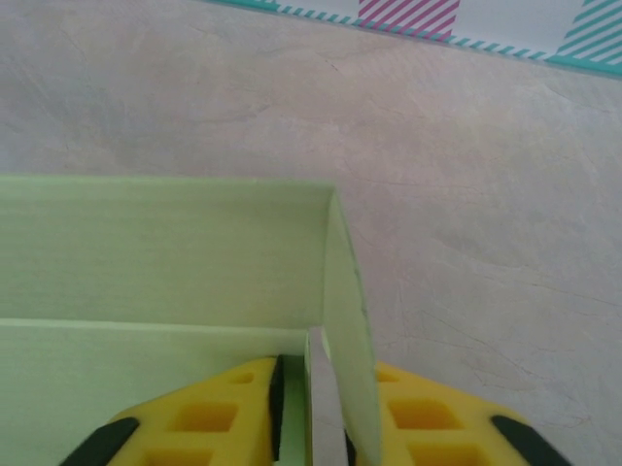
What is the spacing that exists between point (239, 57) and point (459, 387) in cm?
29.4

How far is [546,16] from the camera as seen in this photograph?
0.301m

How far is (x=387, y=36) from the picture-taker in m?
0.327

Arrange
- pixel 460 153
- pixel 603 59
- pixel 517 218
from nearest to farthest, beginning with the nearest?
pixel 517 218
pixel 460 153
pixel 603 59

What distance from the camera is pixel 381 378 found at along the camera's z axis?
0.257 feet

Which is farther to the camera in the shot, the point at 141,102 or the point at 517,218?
the point at 141,102

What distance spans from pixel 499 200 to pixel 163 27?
0.327 m

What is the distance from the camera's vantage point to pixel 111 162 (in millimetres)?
265

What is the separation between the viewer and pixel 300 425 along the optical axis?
95 mm

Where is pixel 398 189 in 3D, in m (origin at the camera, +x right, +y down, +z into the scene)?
(0.058, -0.028, 0.240)

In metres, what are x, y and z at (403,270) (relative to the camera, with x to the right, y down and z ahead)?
(0.054, 0.020, 0.211)

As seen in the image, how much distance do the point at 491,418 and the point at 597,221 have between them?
0.707 feet

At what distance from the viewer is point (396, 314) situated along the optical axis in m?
0.198

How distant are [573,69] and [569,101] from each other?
4.4 centimetres

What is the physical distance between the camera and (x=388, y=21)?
35.3cm

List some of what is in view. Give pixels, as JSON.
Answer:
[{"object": "paper box", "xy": [165, 252]}]

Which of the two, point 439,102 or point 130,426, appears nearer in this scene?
point 130,426

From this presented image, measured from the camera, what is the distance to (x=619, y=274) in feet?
0.666
